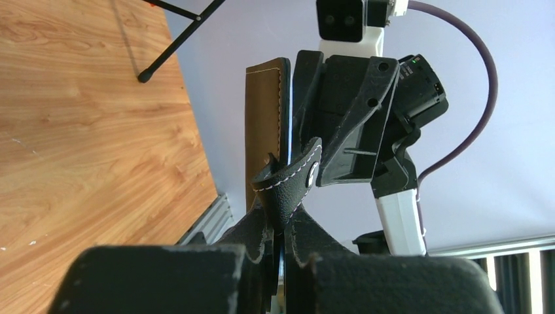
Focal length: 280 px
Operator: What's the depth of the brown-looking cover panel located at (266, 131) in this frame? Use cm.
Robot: ~12.0 centimetres
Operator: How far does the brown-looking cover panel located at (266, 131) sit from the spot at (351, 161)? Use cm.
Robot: ~12.4 centimetres
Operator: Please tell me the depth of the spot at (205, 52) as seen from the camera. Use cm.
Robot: ~73.7 centimetres
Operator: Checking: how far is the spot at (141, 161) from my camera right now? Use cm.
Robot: ~49.2 centimetres
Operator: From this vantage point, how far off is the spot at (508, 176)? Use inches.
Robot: ~29.1 inches
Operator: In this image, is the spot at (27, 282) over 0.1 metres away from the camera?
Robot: Yes
